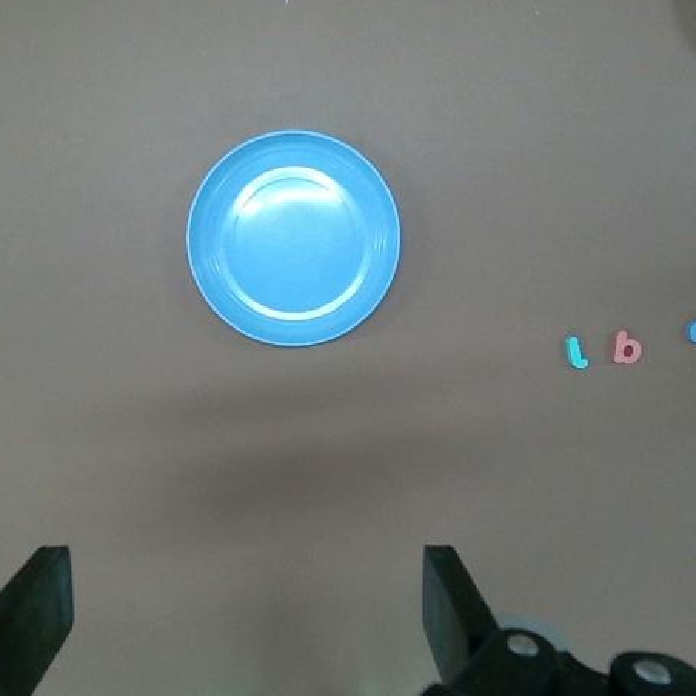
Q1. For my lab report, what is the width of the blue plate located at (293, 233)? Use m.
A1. 0.196

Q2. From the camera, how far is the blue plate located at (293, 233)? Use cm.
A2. 56.5

